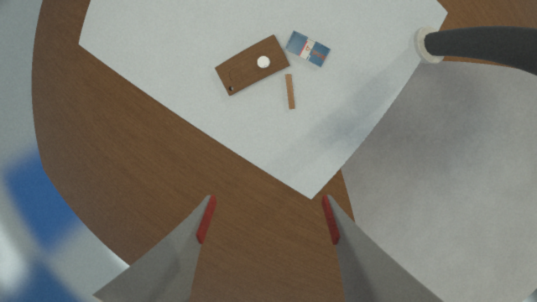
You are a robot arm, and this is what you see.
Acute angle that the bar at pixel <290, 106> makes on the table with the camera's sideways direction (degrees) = 82
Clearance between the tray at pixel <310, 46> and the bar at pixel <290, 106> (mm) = 42
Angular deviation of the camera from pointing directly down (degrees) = 26
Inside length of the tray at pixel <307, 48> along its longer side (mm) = 82
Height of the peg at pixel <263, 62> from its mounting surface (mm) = 11
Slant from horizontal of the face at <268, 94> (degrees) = 0
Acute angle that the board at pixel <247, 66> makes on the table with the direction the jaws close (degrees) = 26
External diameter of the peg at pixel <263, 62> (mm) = 25
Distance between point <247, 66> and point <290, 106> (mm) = 130
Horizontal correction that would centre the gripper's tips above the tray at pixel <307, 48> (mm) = 122
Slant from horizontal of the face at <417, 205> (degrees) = 90
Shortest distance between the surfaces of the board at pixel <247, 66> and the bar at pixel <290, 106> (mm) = 12
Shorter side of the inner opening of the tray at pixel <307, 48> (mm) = 41
